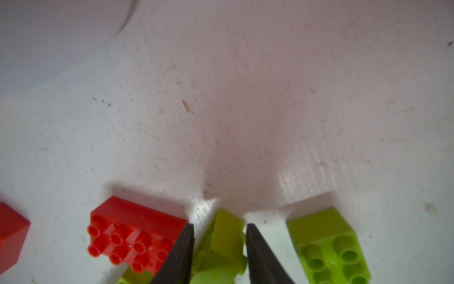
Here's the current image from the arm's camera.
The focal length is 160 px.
Question: Is the red brick at pixel (133, 233)'s pixel column index in the image lower than the small lime green brick at pixel (326, 240)'s?
Answer: yes

Question: A person stands across from the camera looking straight at it. To that person, is the small lime green brick at pixel (326, 240) on the right or left side of the red brick at pixel (133, 233)?
Answer: left

